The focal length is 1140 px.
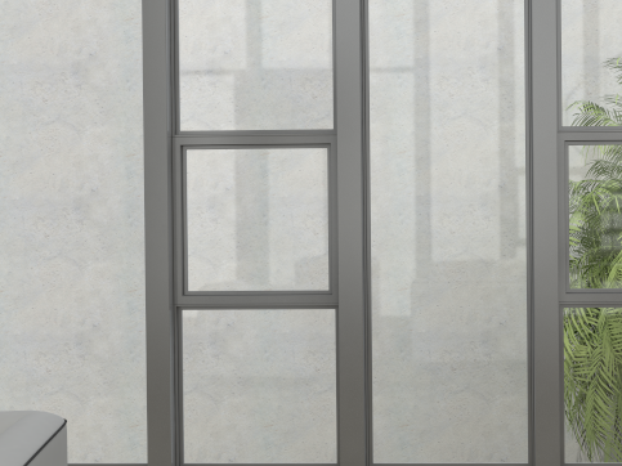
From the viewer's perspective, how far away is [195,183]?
18.3ft

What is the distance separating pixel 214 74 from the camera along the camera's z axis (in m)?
5.54

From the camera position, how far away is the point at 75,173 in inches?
223

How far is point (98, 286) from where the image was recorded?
5654 millimetres

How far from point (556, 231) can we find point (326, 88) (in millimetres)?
1289

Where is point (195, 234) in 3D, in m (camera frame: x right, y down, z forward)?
(-0.55, 0.01, 5.58)

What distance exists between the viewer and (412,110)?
213 inches

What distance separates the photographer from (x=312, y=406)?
552cm

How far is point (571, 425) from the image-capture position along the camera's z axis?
534cm

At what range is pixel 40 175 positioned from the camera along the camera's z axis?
5680 mm

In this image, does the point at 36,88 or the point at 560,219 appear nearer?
the point at 560,219

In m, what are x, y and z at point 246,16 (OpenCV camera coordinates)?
(-0.30, -1.04, 5.51)

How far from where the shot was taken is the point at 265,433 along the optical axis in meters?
5.55

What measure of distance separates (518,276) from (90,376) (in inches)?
83.3

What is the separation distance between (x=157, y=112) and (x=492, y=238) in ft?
5.53

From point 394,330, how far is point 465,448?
0.66 meters

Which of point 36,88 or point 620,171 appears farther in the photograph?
point 36,88

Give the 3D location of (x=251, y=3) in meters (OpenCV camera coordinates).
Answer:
(-0.28, -1.10, 5.51)

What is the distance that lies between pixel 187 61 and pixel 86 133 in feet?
1.96

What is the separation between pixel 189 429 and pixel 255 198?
1154 mm
